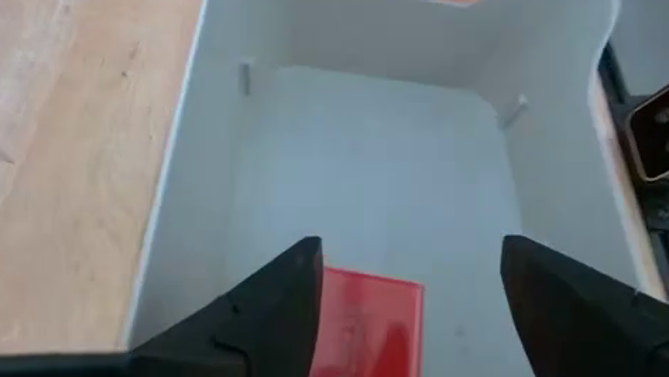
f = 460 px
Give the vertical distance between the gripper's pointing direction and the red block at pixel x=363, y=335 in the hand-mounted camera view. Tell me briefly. 4.2 cm down in the wrist view.
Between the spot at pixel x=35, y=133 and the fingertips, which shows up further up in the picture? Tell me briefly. In the picture, the spot at pixel x=35, y=133 appears further up.
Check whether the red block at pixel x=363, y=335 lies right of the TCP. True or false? False
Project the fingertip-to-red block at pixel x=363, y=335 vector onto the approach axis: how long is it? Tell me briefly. Estimated 2.2 cm.
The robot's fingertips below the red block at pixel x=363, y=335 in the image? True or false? False.
